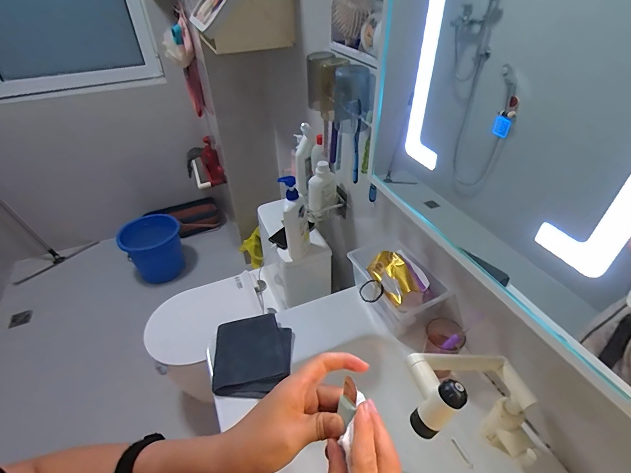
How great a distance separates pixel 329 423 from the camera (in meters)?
0.289

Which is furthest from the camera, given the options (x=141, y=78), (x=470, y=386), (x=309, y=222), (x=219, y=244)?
(x=219, y=244)

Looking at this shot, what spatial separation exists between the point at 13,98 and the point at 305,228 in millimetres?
1651

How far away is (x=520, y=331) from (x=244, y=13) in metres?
1.072

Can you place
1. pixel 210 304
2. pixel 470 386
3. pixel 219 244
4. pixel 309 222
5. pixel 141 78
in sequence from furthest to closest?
pixel 219 244
pixel 141 78
pixel 210 304
pixel 309 222
pixel 470 386

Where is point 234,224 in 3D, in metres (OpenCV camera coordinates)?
(-0.549, -0.082, 2.287)

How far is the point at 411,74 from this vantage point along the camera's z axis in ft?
7.601

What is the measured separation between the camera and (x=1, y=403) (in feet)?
5.157

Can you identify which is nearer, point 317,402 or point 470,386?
point 317,402

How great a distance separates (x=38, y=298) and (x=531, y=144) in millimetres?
3032

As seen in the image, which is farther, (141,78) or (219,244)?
(219,244)

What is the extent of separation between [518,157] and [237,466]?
2.570 m

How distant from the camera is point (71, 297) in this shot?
181.6 cm

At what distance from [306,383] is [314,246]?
0.847m

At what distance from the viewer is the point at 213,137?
6.450ft

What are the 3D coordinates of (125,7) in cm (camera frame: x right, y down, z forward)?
(-104.5, -126.3, 186.4)

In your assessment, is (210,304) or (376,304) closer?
(376,304)

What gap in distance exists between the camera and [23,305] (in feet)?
5.689

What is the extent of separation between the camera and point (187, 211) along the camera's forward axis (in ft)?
7.550

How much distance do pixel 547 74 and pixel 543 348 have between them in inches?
82.68

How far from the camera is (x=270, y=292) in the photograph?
1.406 metres

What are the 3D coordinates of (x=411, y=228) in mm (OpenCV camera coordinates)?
(239, -21, 847)

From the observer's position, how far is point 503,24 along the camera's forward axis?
1967 mm
